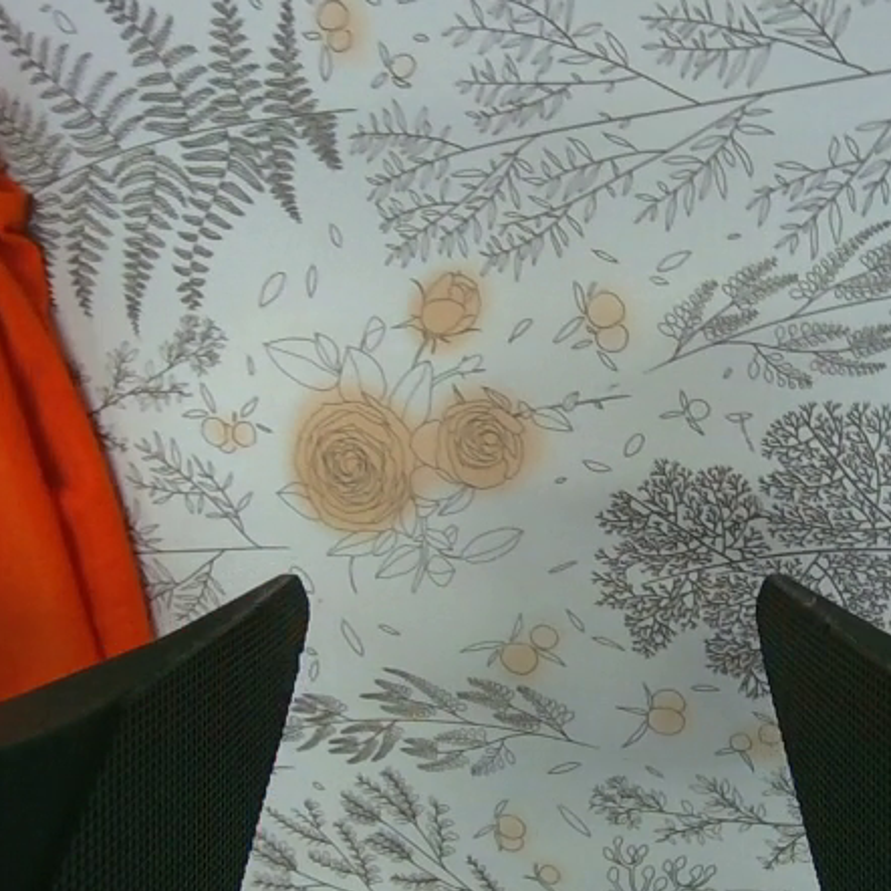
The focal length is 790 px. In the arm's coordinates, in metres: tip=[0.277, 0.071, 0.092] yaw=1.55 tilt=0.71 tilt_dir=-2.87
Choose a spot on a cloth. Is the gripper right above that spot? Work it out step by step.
Cloth: at (15, 569)
Going straight down, the gripper lands at: (600, 506)
Offset right in the picture ≈ -0.186 m
Offset up in the picture ≈ -0.026 m
Picture right, in the arm's axes = (cos(yaw), sin(yaw)) = (cos(1.55), sin(1.55)) = (0.021, 1.000)
Picture up, in the arm's axes = (-sin(yaw), cos(yaw)) = (-1.000, 0.021)
Move = offset right × picture right + offset up × picture up = -0.186 × (0.021, 1.000) + (-0.026) × (-1.000, 0.021) = (0.022, -0.187) m
Goal = tip + move = (0.277, 0.071) + (0.022, -0.187) = (0.299, -0.116) m
Length of the move = √(0.022² + (-0.187)²) = 0.188 m
Lined up (within 0.02 m)? 0.188 ≥ 0.02, so no
